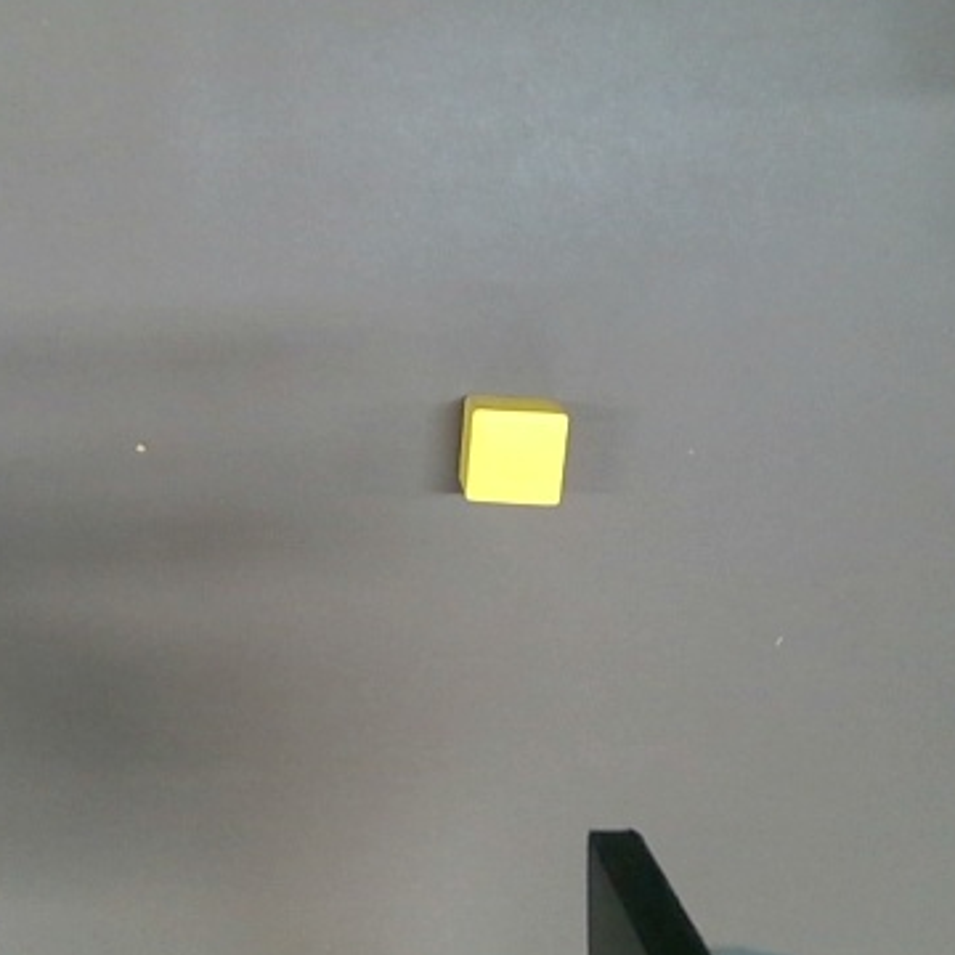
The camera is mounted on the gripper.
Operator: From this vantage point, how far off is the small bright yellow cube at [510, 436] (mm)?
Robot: ~534 mm
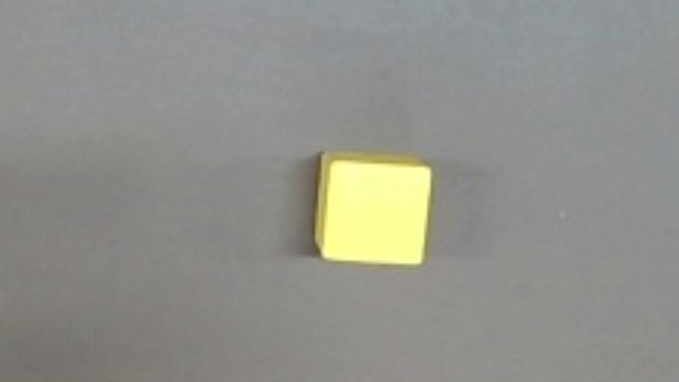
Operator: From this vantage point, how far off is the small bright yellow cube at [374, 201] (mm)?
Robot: ~575 mm
